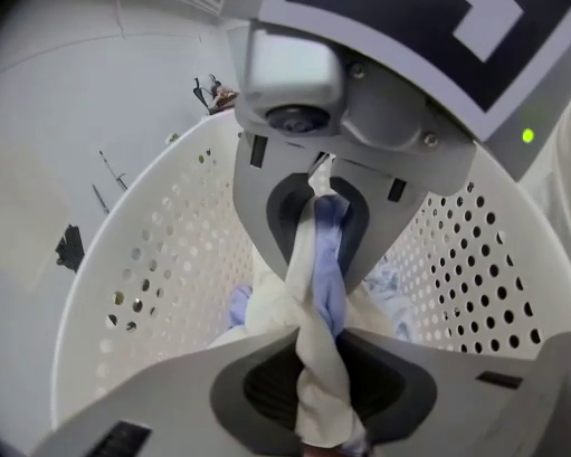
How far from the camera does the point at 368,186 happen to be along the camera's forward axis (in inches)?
3.74

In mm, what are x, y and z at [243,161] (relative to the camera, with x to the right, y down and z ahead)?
(-29, -45, 113)

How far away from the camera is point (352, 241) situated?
109 mm

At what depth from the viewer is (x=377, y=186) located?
9.3 centimetres

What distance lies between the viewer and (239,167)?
11.4cm

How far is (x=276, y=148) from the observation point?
0.104 meters

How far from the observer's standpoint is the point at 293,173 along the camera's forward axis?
10.6cm

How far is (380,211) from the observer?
3.80 inches

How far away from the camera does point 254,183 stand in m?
0.114

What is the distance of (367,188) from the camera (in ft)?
0.313
